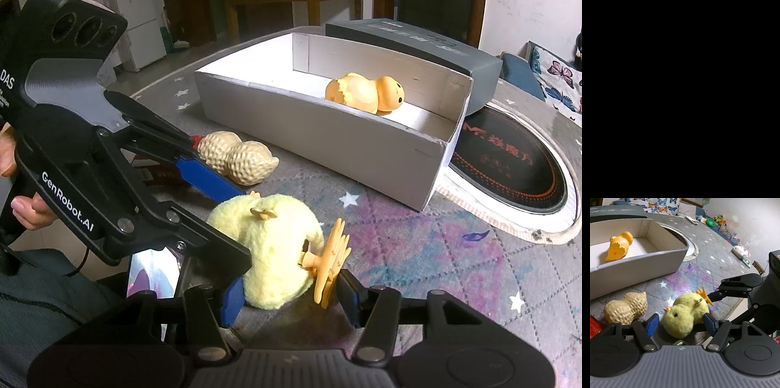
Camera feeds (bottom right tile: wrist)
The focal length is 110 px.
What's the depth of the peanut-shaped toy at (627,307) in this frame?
128 mm
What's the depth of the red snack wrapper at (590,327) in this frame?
105 mm
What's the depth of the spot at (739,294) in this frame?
171 mm
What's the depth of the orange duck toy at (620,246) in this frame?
176 mm
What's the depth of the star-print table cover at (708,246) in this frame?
480 mm
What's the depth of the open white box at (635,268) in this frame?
159 mm
